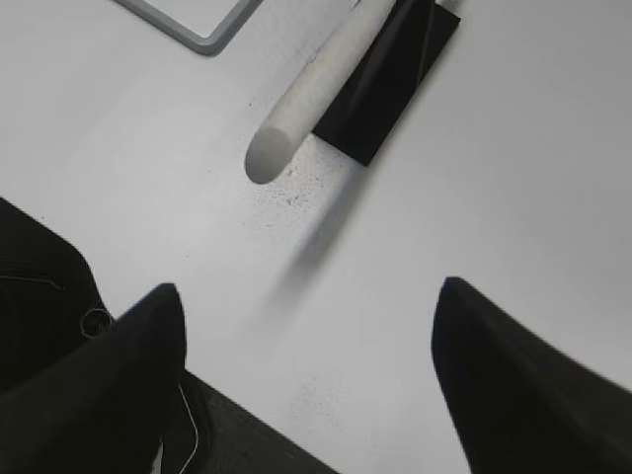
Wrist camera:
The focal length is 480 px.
Question: Distance from camera to point <276, 116>: does it exceed 30 cm?
[A] No
[B] Yes
Answer: A

Question: quick q: point <139, 97> farther from cam than point <124, 327>?
[A] Yes
[B] No
Answer: A

Question: I want to know how far the black stand at <390, 74> is from the camera.
[A] 37 cm
[B] 14 cm
[C] 23 cm
Answer: A

Question: Give an estimate of the distance between point <260, 241> and the black stand at <390, 74>.
[A] 16 cm
[B] 8 cm
Answer: A

Question: Depth of point <260, 241> from the viewer?
[A] 34 cm
[B] 52 cm
[C] 22 cm
[D] 80 cm
Answer: A

Question: how far away is point <210, 99> from the camera in this shot
[A] 76 cm
[B] 36 cm
[C] 110 cm
[D] 52 cm
Answer: B

Question: How far is point <210, 99> from point <276, 116>?
[A] 27 cm
[B] 18 cm
[C] 8 cm
[D] 12 cm
Answer: B

